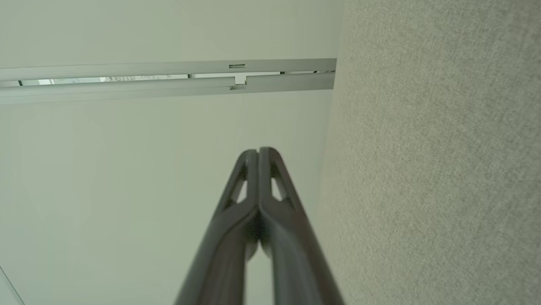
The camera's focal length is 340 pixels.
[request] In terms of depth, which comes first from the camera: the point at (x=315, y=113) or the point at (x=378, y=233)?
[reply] the point at (x=378, y=233)
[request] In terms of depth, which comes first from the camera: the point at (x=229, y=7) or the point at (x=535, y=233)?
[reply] the point at (x=535, y=233)
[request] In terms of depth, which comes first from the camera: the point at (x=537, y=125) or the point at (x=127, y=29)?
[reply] the point at (x=537, y=125)
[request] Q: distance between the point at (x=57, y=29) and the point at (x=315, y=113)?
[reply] 59.1 centimeters
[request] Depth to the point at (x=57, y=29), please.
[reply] 63.8 centimeters
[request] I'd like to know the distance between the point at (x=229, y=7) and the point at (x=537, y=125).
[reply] 61.7 centimeters
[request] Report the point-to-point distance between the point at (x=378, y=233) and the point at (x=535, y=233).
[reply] 15.6 centimeters
